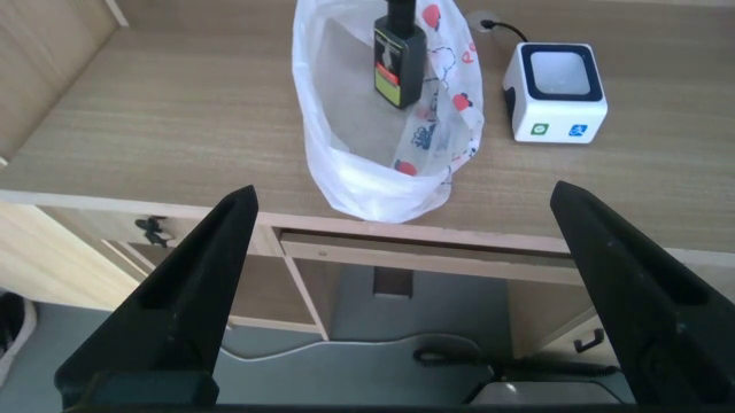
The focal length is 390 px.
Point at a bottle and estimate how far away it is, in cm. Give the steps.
Position in the image: (399, 34)
Endpoints: (374, 54), (426, 54)
Span in the image = 426 - 374 = 52 px
Physical span ≈ 6.1 cm
Distance from the camera = focal length · physical span / span in the image = 390 · 6.1 / 52 = 45.8 cm
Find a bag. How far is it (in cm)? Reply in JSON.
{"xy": [386, 153], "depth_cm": 45.0}
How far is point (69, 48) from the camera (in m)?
0.531
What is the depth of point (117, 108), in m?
0.502
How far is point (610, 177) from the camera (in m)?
0.431
